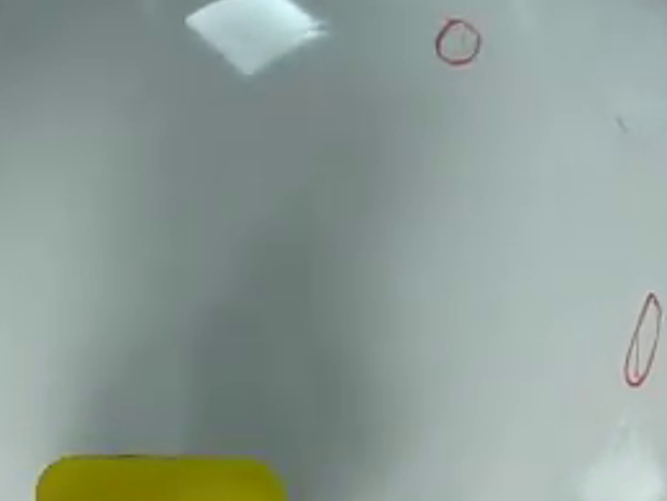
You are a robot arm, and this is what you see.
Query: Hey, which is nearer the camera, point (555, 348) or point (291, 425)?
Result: point (291, 425)
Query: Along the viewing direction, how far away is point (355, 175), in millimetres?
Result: 201
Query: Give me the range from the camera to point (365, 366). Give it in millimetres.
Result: 178
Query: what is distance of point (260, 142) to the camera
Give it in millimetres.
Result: 194
